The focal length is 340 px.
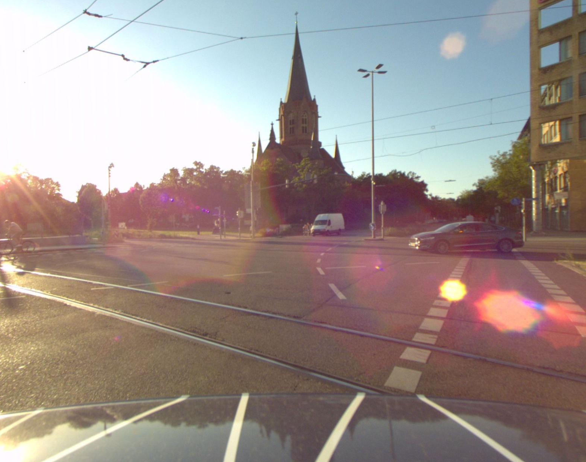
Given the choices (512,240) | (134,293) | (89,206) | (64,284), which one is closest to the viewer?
(134,293)

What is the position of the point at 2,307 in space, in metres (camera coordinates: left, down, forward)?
(5.98, 1.57, 6.24)

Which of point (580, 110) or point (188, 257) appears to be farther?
point (580, 110)

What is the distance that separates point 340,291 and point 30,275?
985 centimetres

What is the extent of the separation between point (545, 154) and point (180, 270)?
119 feet

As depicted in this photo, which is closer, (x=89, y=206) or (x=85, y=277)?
(x=85, y=277)

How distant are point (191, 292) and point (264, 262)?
6.00 meters

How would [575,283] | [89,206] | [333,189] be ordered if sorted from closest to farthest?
[575,283] → [89,206] → [333,189]

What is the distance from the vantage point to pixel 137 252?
17.9 m

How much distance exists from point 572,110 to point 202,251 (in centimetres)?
3411

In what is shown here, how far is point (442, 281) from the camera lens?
9.39 m

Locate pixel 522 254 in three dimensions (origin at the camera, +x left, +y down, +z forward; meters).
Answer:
(-10.15, 1.04, 17.26)

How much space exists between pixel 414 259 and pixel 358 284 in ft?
24.3

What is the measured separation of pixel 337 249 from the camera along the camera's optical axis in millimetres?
20184

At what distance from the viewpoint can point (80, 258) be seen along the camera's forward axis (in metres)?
14.5

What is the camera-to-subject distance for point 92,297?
23.7ft

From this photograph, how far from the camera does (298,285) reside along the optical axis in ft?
28.2

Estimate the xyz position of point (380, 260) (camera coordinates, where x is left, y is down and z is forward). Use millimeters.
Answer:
(-3337, 1179, 14526)

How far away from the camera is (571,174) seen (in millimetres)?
41862

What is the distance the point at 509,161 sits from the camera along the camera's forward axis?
45.4 m

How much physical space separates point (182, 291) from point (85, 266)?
6.61 m

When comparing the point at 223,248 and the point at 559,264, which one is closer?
the point at 559,264

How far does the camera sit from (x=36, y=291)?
779cm
